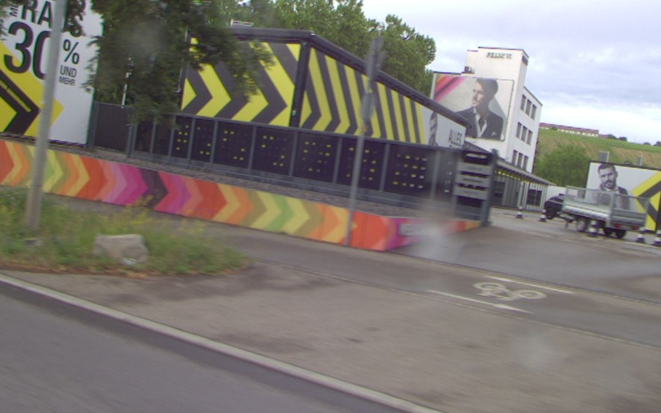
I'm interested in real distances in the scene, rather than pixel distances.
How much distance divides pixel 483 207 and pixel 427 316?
11.4 meters

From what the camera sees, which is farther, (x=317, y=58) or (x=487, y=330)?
(x=317, y=58)

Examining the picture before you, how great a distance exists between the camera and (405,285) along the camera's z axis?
9.28 metres

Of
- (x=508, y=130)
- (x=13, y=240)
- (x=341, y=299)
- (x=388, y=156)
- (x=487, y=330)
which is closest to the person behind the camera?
(x=487, y=330)

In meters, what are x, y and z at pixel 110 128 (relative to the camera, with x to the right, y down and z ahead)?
(-8.66, -2.95, 24.92)

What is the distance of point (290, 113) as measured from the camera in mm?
25834

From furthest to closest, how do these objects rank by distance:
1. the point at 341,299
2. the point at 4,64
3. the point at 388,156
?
1. the point at 4,64
2. the point at 388,156
3. the point at 341,299

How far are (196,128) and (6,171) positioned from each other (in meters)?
6.49

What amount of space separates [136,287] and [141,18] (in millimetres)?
5780

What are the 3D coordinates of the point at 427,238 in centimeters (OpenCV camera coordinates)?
(220, 71, 1452)

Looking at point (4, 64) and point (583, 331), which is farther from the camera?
point (4, 64)

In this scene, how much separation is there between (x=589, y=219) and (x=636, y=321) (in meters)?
17.8

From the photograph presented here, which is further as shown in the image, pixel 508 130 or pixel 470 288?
pixel 508 130

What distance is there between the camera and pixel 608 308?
9.26 metres

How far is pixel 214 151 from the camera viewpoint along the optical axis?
74.1 feet

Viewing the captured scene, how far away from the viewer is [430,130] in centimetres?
4019

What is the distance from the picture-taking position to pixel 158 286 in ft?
25.9

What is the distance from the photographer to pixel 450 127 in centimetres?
4385

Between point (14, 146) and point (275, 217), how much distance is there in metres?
9.75

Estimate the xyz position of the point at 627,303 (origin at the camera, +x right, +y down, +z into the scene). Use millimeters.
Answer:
(4610, 1450, 9871)

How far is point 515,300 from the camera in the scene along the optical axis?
9.19 meters

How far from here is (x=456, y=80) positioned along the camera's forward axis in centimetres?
7627

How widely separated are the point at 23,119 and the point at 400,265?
17238 millimetres
